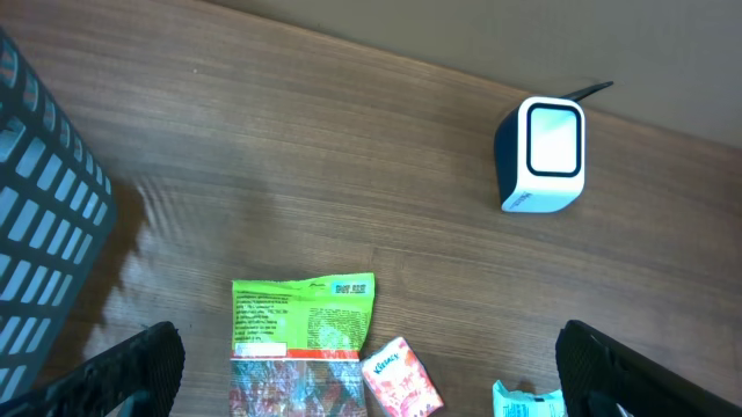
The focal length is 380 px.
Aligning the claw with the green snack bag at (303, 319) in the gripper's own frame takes 6.6 cm left and 18.3 cm down.
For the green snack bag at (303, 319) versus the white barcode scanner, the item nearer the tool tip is the green snack bag.
